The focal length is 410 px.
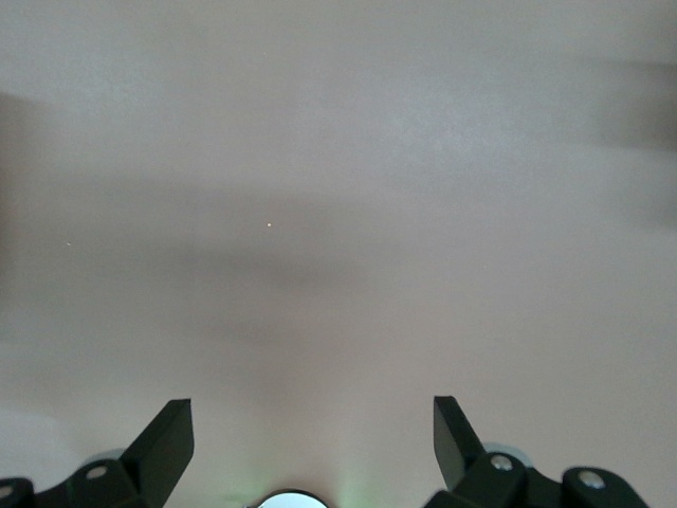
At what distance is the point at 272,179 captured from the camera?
0.575 m

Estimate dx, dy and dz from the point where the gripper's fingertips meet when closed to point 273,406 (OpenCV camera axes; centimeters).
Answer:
(-10.0, 18.7, 50.2)

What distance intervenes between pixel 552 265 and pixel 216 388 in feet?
1.800

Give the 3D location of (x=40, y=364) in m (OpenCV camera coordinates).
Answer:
(-0.509, 0.184, 0.686)

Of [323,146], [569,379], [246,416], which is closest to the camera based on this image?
[323,146]

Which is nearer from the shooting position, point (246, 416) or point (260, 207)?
point (260, 207)

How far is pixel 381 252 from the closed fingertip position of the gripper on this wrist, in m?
0.434

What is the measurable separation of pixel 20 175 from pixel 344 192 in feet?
1.595

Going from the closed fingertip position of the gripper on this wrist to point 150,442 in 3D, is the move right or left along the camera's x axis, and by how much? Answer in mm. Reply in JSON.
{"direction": "left", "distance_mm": 45}

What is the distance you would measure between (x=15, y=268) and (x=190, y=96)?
403 mm

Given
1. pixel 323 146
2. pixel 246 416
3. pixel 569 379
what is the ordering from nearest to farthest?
pixel 323 146 < pixel 569 379 < pixel 246 416

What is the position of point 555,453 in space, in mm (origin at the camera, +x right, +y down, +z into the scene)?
(339, 312, 640)

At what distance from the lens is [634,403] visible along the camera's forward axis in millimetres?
608

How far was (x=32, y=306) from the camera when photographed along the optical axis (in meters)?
0.660

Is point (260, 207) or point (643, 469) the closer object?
point (260, 207)

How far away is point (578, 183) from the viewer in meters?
0.540

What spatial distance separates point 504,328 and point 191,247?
0.477 m

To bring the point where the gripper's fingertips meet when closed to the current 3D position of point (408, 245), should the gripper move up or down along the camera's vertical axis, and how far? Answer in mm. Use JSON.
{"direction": "up", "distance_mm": 75}

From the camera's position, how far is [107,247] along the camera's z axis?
62.3 centimetres

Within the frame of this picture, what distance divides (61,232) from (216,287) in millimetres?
254

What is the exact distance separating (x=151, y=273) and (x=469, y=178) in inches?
19.21

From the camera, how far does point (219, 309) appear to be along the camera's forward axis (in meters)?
0.631

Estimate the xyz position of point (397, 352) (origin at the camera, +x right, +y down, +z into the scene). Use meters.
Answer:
(0.085, 0.148, 0.623)

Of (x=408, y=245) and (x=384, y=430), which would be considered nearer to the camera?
(x=408, y=245)

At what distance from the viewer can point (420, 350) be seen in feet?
2.030

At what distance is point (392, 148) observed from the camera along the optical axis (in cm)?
55.0

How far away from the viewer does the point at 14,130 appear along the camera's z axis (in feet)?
1.938
